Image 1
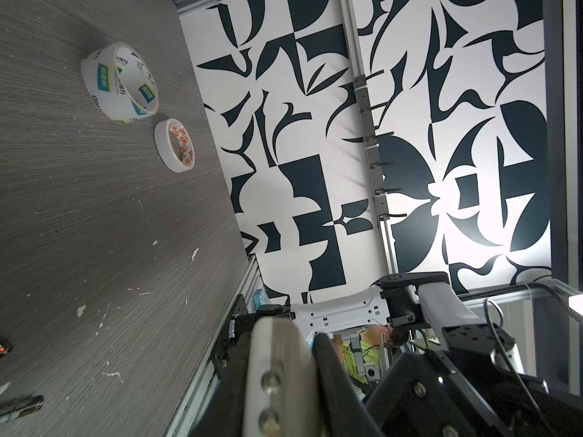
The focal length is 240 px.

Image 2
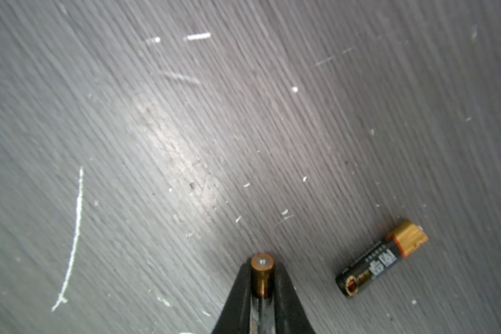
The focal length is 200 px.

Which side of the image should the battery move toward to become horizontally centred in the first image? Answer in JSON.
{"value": "right"}
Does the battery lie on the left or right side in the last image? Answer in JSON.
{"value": "right"}
